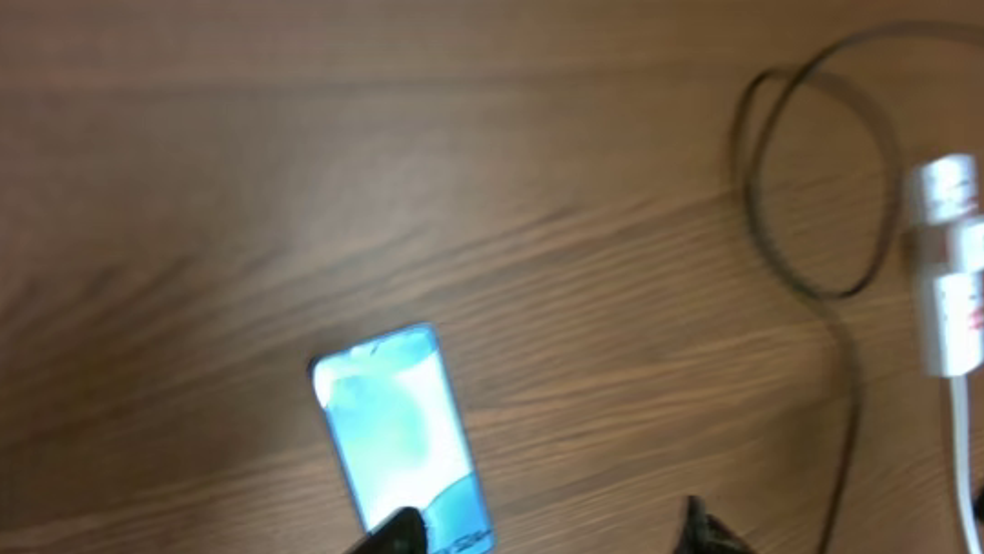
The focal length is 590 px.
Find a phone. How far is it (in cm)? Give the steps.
Location: (379, 381)
Edges: (347, 477), (465, 437)
Size in the image = √((465 - 347)² + (477 - 437)²) = 125 px
Actual size ≈ 7.4 cm
Depth = focal length · actual size / size in the image = 590 · 7.4 / 125 = 34.9 cm
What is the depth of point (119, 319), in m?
0.309
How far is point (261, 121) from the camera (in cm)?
33.1
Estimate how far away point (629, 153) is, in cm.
43.2
